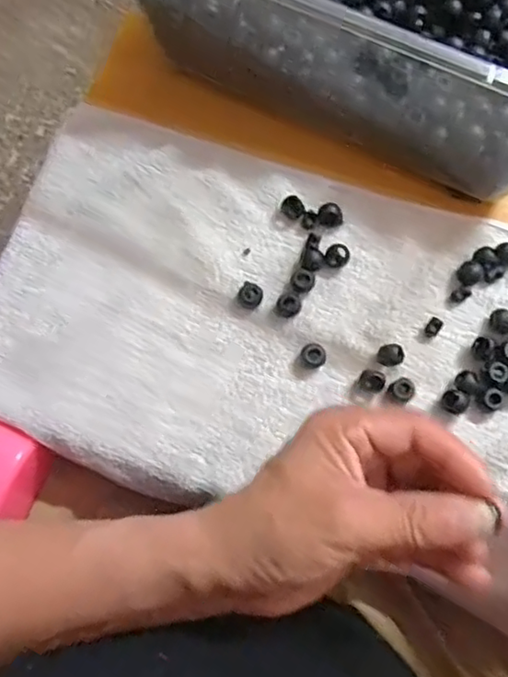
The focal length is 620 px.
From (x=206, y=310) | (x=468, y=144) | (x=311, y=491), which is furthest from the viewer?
(x=206, y=310)

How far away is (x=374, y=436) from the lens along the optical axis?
0.960 ft

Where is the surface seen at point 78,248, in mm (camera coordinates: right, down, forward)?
(-113, -58, 399)

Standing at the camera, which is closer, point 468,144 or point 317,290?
point 468,144

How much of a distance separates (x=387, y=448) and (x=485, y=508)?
0.047 m

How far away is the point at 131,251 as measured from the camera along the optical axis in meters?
0.399

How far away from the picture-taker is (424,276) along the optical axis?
395 millimetres

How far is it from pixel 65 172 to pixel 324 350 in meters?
0.206

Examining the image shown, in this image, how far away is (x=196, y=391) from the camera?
382mm

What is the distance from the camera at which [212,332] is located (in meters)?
0.391

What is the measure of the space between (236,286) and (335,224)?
0.076 metres

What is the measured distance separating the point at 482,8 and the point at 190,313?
278mm

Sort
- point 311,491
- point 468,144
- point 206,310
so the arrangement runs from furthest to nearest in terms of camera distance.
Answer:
point 206,310 > point 468,144 > point 311,491

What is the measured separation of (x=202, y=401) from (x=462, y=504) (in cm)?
16.6

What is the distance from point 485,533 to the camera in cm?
26.6

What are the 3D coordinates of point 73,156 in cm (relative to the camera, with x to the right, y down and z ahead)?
(-12.0, -12.1, 40.7)

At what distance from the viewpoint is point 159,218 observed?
0.406 m

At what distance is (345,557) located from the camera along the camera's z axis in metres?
0.269

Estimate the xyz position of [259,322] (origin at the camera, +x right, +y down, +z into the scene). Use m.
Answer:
(0.004, -0.010, 0.392)

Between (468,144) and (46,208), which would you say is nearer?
(468,144)

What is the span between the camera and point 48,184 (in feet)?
1.338

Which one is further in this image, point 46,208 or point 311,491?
point 46,208

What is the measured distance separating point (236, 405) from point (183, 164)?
16.5cm
